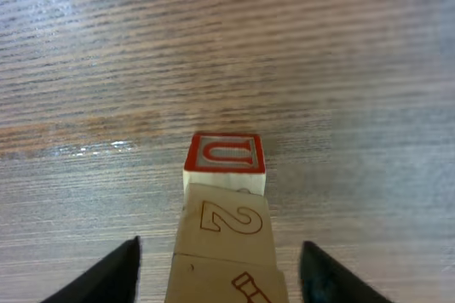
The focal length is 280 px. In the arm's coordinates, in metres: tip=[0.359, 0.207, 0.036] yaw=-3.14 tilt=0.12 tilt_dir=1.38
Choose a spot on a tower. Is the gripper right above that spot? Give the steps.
Tower: at (222, 219)
Spot straight below the gripper: (222, 174)
Error right in the image: about 0.001 m
Error up in the image: about 0.014 m (as if seen from straight overhead; perspective puts the point's pixel below the landing spot)
Image right, in the arm's axes = (cos(yaw), sin(yaw)) = (cos(-3.14), sin(-3.14)) = (-1.000, -0.002)
Image up, in the arm's axes = (-sin(yaw), cos(yaw)) = (0.002, -1.000)
Move = error right * image right + error up * image up = 0.001 * (-1.000, -0.002) + 0.014 * (0.002, -1.000) = (-0.001, -0.014) m
New position = tip + move = (0.359, 0.207) + (-0.001, -0.014) = (0.358, 0.193) m
Length of the move = sqrt((-0.001)^2 + (-0.014)^2) = 0.014 m
Lined up (within 0.02 m)? 0.014 < 0.02, so yes
